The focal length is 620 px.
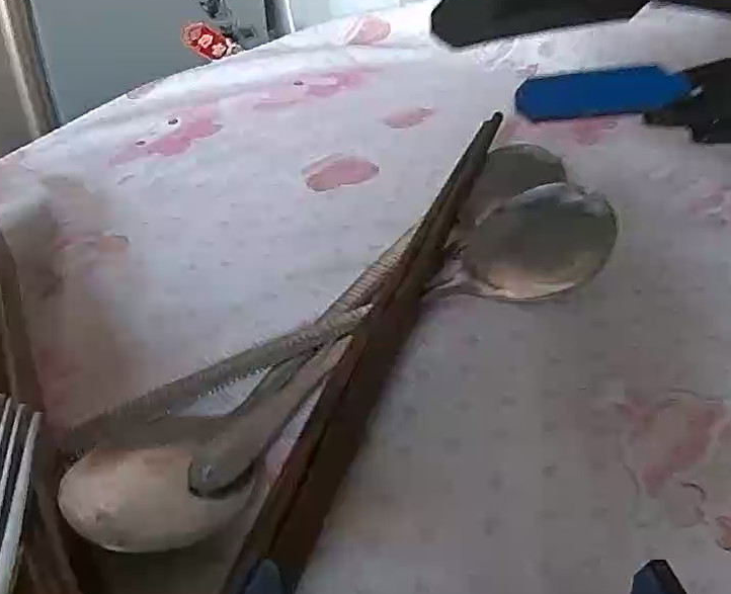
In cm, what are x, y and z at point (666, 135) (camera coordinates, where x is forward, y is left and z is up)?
(28.5, -14.9, 8.8)

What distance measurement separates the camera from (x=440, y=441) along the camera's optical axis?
0.157 meters

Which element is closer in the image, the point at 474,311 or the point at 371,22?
the point at 474,311

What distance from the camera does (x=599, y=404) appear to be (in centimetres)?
16.1

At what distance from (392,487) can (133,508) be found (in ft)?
0.207

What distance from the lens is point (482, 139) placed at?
0.267m

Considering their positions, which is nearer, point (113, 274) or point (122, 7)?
point (113, 274)

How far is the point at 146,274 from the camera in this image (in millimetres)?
226

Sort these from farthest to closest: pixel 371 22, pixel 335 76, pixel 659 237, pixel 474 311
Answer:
pixel 371 22, pixel 335 76, pixel 659 237, pixel 474 311

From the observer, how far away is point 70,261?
0.780ft

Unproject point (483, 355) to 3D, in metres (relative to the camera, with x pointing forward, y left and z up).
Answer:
(0.179, -0.034, -0.017)

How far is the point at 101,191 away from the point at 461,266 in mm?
183

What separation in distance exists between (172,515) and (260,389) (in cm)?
5.0

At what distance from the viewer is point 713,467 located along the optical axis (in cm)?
14.1

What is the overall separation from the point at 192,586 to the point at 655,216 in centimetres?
21.2

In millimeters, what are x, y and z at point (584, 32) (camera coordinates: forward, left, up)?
(321, -119, 157)

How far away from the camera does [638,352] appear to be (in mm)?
174

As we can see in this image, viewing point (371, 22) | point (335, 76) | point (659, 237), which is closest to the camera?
point (659, 237)

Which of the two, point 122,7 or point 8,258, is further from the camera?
point 122,7

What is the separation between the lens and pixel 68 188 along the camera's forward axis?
0.943ft

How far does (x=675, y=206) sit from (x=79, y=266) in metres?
0.244

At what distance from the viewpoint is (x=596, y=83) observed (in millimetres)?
196

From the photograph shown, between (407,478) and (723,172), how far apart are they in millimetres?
219
